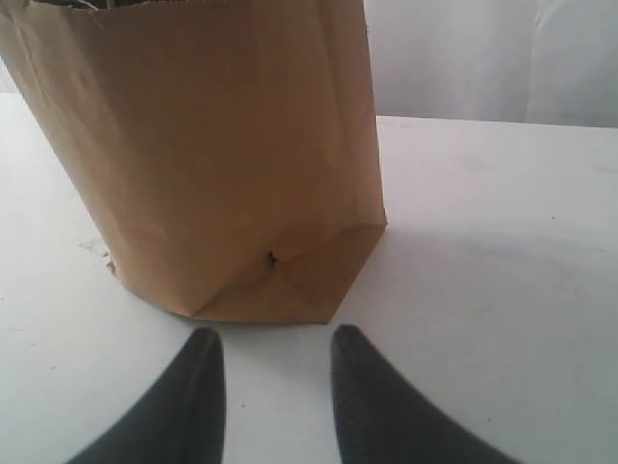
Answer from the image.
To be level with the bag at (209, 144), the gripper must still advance 20 cm.
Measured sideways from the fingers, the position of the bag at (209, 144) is 3 cm left.
